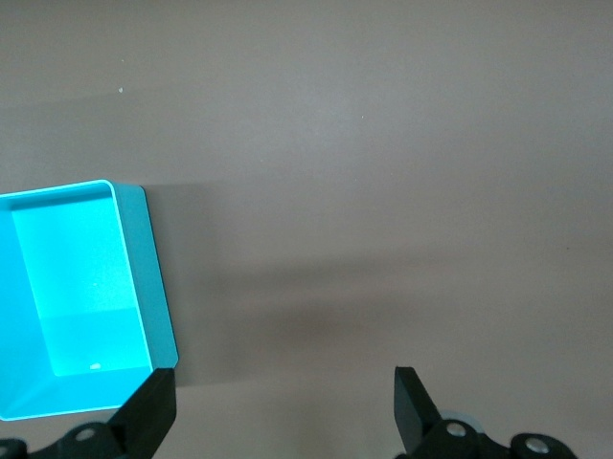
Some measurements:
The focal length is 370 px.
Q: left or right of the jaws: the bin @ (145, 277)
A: Left.
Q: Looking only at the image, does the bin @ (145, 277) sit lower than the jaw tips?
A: Nope.
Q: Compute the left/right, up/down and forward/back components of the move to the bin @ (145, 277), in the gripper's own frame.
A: Left 9.0 inches, down 1.4 inches, forward 14.6 inches.
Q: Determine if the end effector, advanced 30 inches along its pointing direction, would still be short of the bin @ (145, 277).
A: Nope
